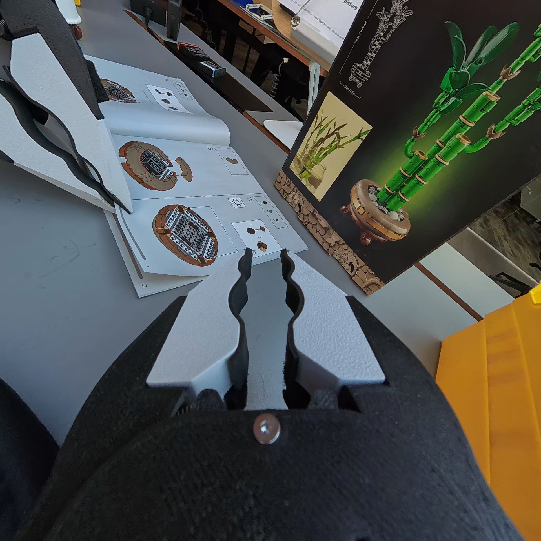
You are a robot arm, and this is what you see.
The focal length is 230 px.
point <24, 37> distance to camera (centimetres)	11.8
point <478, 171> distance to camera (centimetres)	16.2
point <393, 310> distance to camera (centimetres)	25.9
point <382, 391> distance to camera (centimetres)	6.1
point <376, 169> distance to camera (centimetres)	21.0
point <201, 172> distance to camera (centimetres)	26.4
